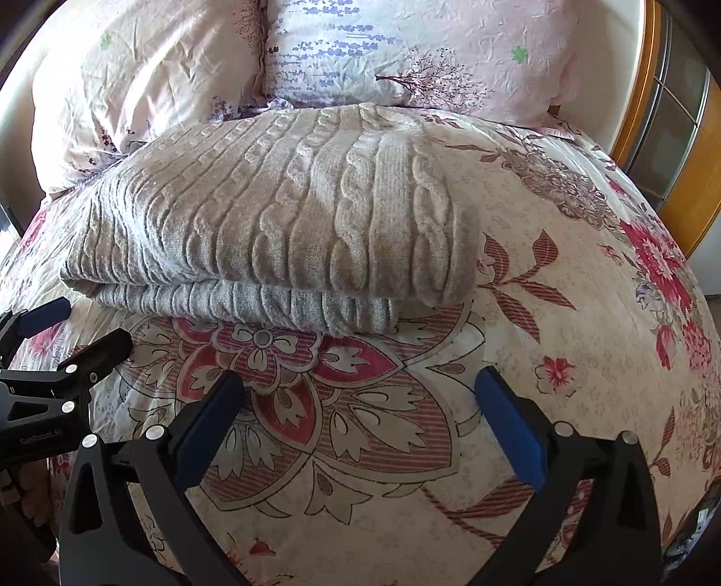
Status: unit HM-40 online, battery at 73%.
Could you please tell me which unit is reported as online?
HM-40
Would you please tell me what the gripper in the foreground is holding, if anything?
Nothing; its jaws are empty.
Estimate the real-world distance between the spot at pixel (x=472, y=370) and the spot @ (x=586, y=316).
3.4 inches.
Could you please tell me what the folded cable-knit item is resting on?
It is resting on a floral-patterned fabric surface, in front of the pillows.
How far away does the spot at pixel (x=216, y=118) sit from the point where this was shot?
10.4 inches.
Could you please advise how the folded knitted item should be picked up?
Grip it gently through all its folded layers and lift slowly so that it stays folded and the knit doesn't snag.
